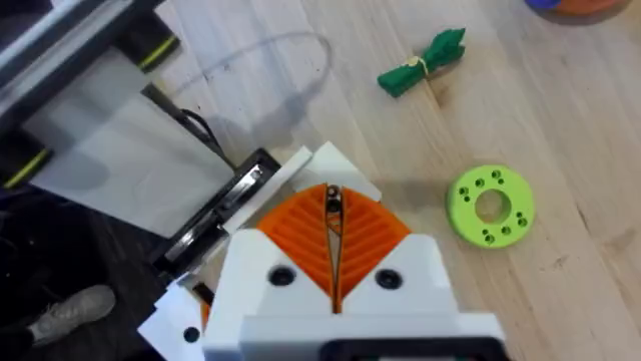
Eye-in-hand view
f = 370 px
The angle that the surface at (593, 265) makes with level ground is 0°.
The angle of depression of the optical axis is 88°.
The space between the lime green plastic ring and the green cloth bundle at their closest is 11 centimeters.
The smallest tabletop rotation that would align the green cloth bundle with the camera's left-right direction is 32°.
